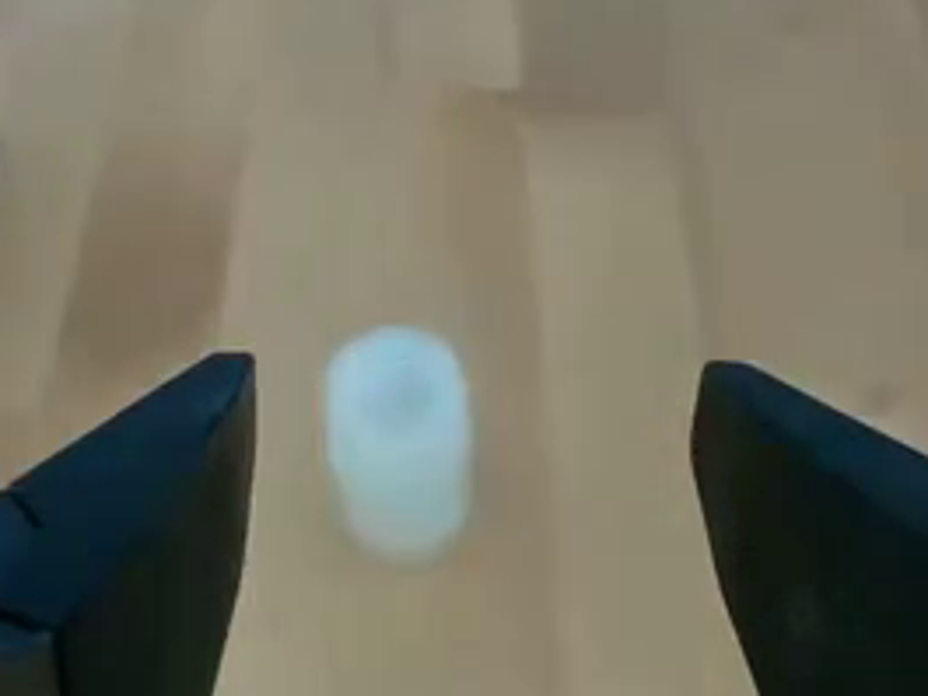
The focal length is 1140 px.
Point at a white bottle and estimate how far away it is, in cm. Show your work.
Location: (393, 393)
Endpoints: (327, 445), (471, 445)
Apparent span = 471 - 327 = 144 px
Real span ≈ 3.3 cm
Distance from the camera = focal length · real span / apparent span = 1140 · 3.3 / 144 = 26.1 cm
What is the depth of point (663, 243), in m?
0.344
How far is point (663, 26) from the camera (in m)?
0.403
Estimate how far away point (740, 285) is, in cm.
33.4
